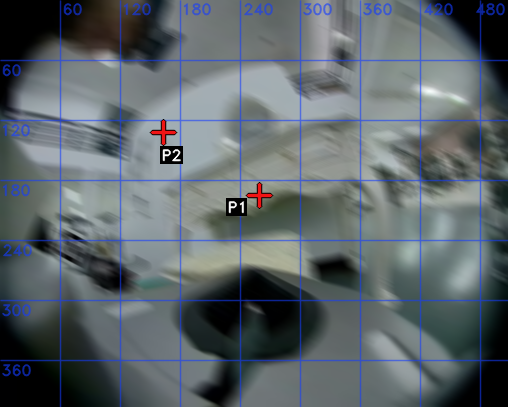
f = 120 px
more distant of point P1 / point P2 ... Point P2.
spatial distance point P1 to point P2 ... 1947 mm.
